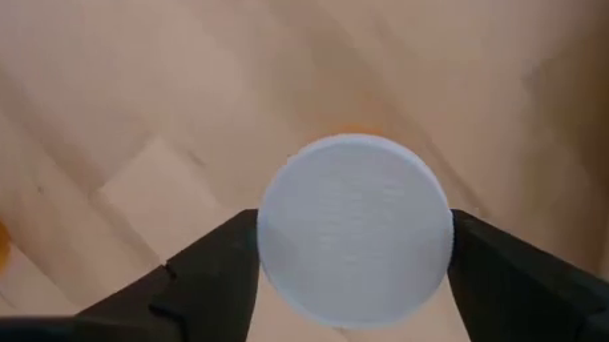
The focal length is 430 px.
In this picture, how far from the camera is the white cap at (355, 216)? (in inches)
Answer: 3.7 inches
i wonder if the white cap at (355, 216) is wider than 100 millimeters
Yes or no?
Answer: no
